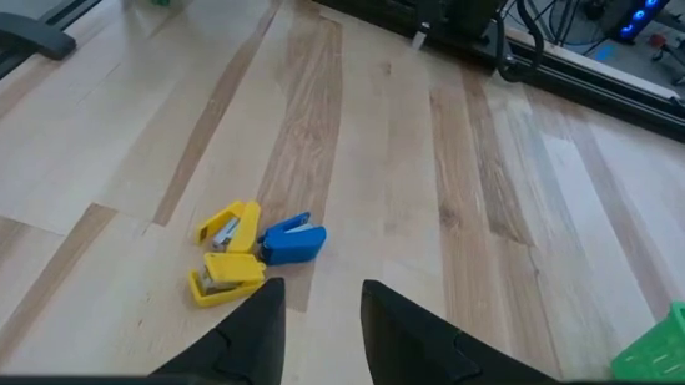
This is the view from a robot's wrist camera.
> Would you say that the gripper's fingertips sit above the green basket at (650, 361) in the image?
Yes.
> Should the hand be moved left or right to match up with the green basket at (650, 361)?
Right.
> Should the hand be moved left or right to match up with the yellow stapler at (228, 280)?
Left.
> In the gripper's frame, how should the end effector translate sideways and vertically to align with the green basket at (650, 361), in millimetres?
Shift 197mm right and 98mm down.
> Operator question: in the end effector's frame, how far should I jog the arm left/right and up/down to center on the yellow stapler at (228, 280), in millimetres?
Go 40mm left and 42mm down.
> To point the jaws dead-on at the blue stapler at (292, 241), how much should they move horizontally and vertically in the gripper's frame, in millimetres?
It's 7mm left and 33mm down in the gripper's frame.
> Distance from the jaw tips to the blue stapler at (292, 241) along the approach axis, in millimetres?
Around 117mm forward.
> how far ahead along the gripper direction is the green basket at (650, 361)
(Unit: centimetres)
Around 9.4cm forward.
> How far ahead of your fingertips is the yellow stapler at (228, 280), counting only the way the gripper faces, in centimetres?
Estimated 8.6cm.
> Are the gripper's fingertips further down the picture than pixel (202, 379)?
No.
